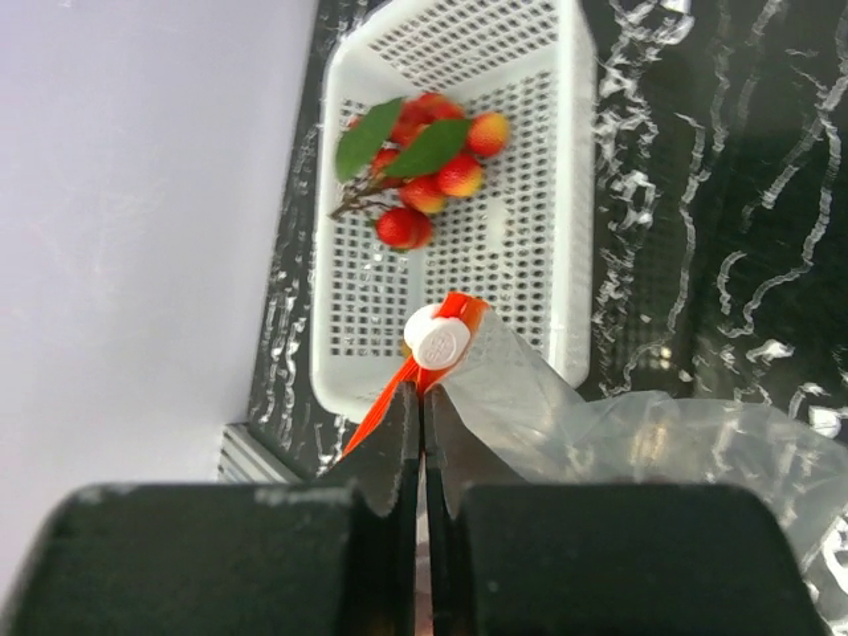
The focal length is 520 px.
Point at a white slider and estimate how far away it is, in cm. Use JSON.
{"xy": [437, 341], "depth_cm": 13.2}
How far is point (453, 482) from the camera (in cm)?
7.8
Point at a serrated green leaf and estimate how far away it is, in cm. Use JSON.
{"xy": [361, 142], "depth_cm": 41.7}
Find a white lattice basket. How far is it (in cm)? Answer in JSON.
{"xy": [510, 245], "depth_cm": 46.2}
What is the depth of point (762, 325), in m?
0.32
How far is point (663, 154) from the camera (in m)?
0.37
